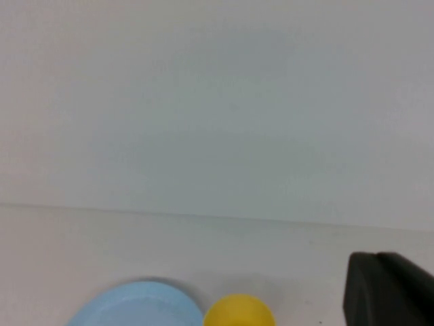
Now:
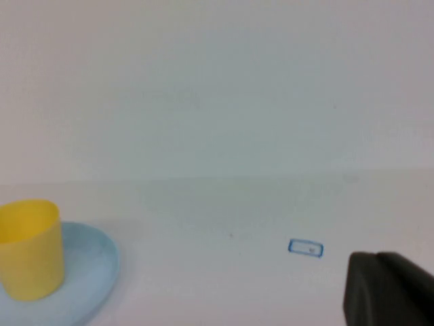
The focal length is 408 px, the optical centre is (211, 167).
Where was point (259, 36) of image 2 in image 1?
[386, 123]
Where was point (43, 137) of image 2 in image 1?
[150, 186]
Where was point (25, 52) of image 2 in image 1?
[136, 119]
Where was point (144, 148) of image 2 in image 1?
[244, 205]
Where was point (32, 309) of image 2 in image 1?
out of view
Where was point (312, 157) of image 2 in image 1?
[426, 240]
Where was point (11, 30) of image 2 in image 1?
[123, 100]
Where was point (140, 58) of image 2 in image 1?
[248, 133]
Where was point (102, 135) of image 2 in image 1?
[205, 190]
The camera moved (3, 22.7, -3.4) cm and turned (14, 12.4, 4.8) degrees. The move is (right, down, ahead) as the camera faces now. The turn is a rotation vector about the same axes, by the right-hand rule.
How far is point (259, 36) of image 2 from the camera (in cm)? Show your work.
Same point in image 1: (386, 123)
Lens distortion: small
Without the rotation = (386, 123) rotated by (-14, -12.4, -4.8) degrees = (289, 213)
Shift in y = 213 − 36 = 177 px
Pixels from centre = 213 − 167 = 46 px
Depth = (focal length × move down − pixels from centre × move ahead) ÷ shift = (408 × 22.7 − 46 × (-3.4)) ÷ 177 = (9261.6 − (-156.4)) ÷ 177 = 9418 ÷ 177 = 53.2 cm
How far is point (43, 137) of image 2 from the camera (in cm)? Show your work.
Same point in image 1: (150, 186)
Lens distortion: small
Without the rotation = (150, 186) rotated by (-14, -12.4, -4.8) degrees = (56, 303)
Shift in y = 303 − 137 = 166 px
Pixels from centre = 303 − 167 = 136 px
Depth = (focal length × move down − pixels from centre × move ahead) ÷ shift = (408 × 22.7 − 136 × (-3.4)) ÷ 166 = (9261.6 − (-462.4)) ÷ 166 = 9724 ÷ 166 = 58.6 cm
